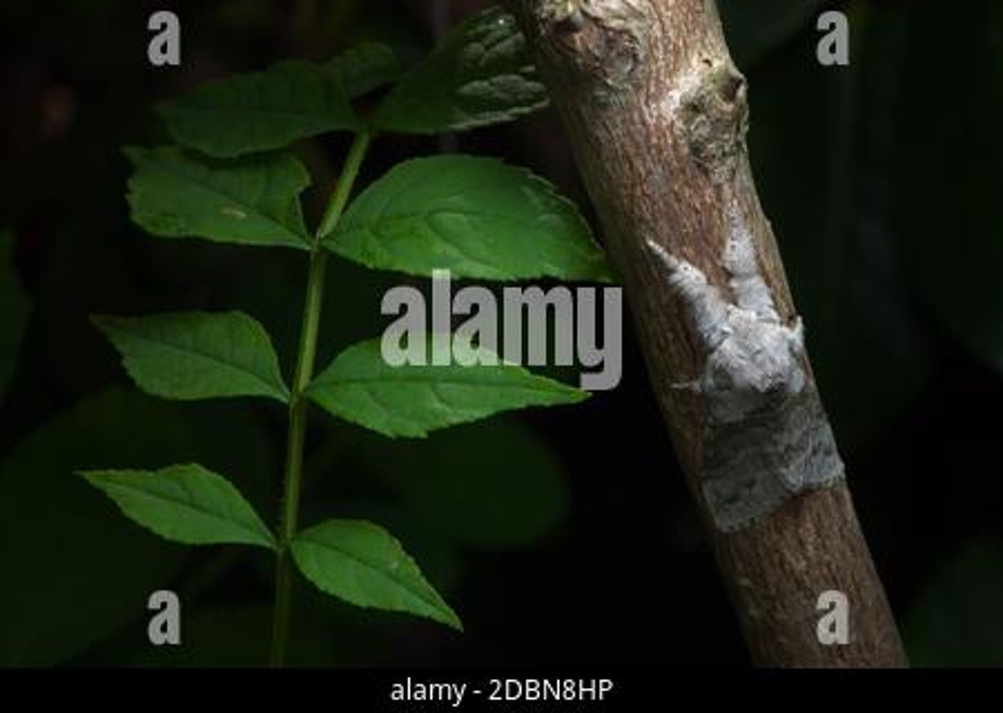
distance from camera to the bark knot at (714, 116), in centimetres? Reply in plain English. It's roughly 27.2 centimeters from the lens.
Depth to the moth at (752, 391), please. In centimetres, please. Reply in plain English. 27.5 centimeters.
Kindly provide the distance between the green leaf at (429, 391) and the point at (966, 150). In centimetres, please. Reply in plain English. Looks like 16.6 centimeters.
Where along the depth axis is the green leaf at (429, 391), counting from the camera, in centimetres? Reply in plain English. Estimated at 28.8 centimeters.
